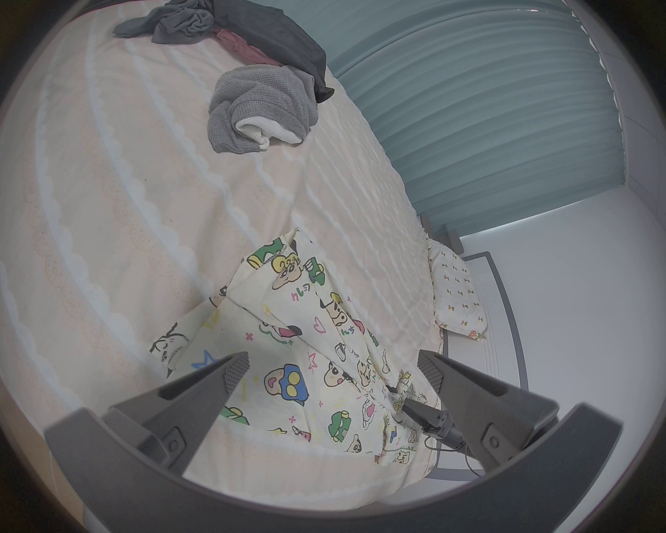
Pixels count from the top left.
What distance separates pixel [452, 124] from the camera?
[1] 222.8 cm
[2] 90.7 cm
[3] 349.3 cm
[4] 142.2 cm
-> [2]
Can you tell how far pixel [330, 150] is from the camera?
[1] 40.0 cm
[2] 81.0 cm
-> [1]
Which is at less depth: pixel [419, 276] or pixel [455, 292]?
[1] pixel [419, 276]
[2] pixel [455, 292]
-> [1]
What depth does the camera see pixel [491, 203] at?
[1] 54.8 cm
[2] 119.2 cm
[3] 80.8 cm
-> [2]
